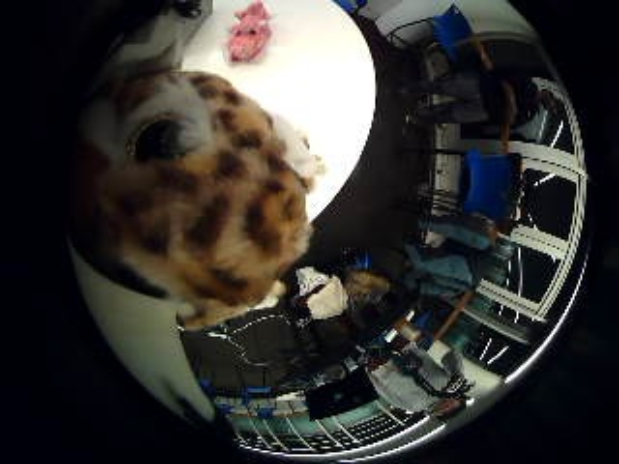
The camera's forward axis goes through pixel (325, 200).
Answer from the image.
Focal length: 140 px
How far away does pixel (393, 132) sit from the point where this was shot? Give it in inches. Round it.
56 in.
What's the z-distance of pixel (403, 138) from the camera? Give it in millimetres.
1512 mm.
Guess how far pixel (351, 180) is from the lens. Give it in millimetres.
1281 mm.
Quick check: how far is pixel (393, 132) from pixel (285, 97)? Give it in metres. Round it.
1.49 m.
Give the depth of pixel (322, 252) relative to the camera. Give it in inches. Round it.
50 in.
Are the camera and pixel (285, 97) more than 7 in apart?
Yes.
